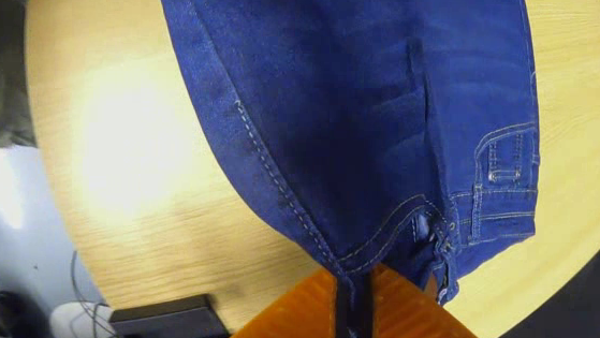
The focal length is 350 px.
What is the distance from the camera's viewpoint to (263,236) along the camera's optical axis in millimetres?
218

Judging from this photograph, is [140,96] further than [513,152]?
No

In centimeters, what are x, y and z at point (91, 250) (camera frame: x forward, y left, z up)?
(18.7, 13.5, -6.4)

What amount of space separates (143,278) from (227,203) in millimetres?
83

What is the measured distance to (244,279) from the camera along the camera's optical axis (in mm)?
217

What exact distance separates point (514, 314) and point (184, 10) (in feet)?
1.490

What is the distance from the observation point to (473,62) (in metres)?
0.239

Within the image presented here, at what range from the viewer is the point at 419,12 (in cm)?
22.2

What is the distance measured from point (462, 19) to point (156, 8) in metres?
0.234

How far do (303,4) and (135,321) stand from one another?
0.250 m

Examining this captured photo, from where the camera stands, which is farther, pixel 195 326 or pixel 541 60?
pixel 541 60

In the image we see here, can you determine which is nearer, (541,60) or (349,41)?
(349,41)

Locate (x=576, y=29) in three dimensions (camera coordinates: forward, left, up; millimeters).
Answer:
(310, -366, 200)

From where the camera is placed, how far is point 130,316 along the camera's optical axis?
0.185 metres

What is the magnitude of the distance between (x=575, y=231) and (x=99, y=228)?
505 mm

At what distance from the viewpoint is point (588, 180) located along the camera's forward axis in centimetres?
34.0

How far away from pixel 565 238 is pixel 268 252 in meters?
0.364

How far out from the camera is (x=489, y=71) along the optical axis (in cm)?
24.5

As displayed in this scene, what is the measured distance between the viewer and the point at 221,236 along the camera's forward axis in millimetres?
210

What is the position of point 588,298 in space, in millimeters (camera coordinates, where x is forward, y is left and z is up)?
(437, -521, -314)

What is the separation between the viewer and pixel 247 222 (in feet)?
0.701
